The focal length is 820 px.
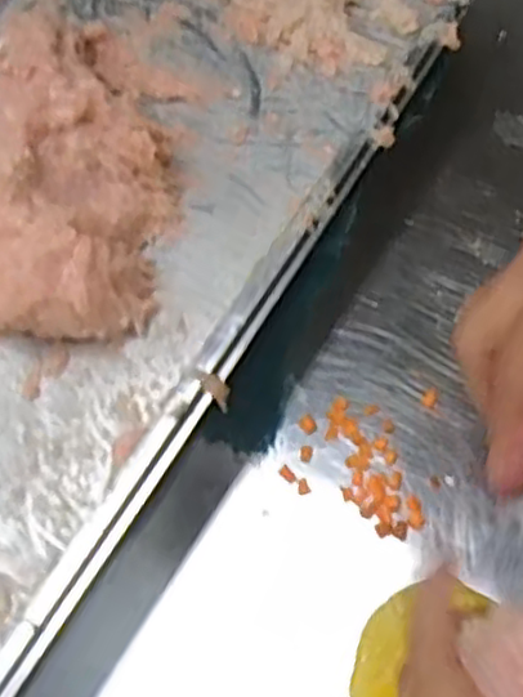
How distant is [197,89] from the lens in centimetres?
49.1

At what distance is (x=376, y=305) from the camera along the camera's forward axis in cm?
42.8

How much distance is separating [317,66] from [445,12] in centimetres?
10.1

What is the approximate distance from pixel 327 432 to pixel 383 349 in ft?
0.17

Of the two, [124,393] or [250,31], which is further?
[250,31]

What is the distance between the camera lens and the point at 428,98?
0.47 meters

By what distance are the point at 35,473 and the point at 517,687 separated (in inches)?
10.25

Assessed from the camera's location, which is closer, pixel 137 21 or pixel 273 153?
pixel 273 153

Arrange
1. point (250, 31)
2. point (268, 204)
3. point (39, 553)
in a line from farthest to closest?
point (250, 31), point (268, 204), point (39, 553)

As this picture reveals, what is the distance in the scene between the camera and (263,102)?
0.48 metres

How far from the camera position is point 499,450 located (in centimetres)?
26.0

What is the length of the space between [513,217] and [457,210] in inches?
1.20

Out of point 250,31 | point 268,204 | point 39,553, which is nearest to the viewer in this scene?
point 39,553

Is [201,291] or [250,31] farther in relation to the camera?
[250,31]

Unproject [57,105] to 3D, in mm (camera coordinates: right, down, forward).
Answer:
(-103, -125, 421)

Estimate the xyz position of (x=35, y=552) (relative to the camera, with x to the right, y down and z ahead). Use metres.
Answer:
(-0.102, 0.092, 0.406)

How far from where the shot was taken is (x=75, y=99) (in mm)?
420

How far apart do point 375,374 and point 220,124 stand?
0.588ft

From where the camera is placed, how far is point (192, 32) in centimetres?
51.5

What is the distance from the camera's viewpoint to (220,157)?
1.541 ft

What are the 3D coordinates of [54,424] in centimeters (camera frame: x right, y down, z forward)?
(-10.1, 3.6, 42.9)

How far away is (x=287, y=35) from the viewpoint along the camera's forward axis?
1.593 feet

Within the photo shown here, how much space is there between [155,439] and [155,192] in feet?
0.53
